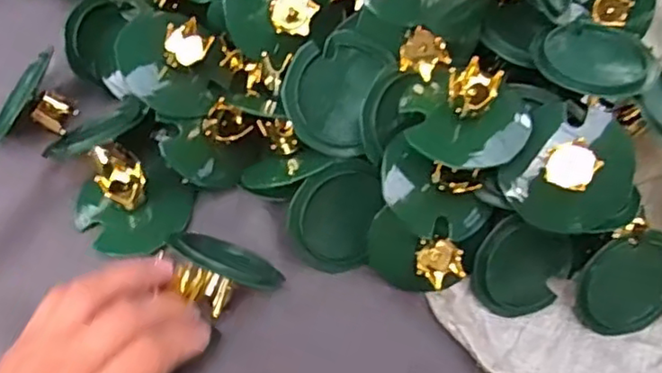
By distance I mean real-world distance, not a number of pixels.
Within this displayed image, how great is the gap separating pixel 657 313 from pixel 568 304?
60 millimetres

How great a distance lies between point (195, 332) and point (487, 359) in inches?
7.43

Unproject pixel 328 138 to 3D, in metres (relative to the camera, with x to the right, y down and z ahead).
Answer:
(-0.001, -0.031, 0.402)

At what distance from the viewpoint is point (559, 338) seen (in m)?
0.418

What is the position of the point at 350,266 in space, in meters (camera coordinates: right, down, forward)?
(0.013, 0.053, 0.419)

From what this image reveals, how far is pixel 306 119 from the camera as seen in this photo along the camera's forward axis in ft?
1.301

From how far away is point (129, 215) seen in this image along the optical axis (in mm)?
428

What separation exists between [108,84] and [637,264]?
0.388m

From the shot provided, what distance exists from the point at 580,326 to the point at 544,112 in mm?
151

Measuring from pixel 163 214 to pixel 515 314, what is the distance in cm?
25.3

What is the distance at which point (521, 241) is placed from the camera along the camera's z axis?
40.6 cm

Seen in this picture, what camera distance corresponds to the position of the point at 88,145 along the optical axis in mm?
403

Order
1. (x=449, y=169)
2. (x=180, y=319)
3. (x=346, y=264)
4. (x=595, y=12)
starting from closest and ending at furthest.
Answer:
(x=180, y=319), (x=449, y=169), (x=346, y=264), (x=595, y=12)

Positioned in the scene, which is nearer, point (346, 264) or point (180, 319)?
point (180, 319)

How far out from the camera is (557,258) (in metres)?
0.423

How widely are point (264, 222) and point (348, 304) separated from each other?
83 millimetres

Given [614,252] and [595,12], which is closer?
[614,252]

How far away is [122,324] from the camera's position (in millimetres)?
302

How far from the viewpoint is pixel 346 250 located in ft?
1.364

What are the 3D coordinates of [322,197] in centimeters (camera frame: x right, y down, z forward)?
(-0.5, 0.7, 40.2)

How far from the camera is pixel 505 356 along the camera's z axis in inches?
16.04

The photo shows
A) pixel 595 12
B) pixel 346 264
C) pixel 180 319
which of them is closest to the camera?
pixel 180 319

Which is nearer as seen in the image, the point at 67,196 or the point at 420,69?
the point at 420,69
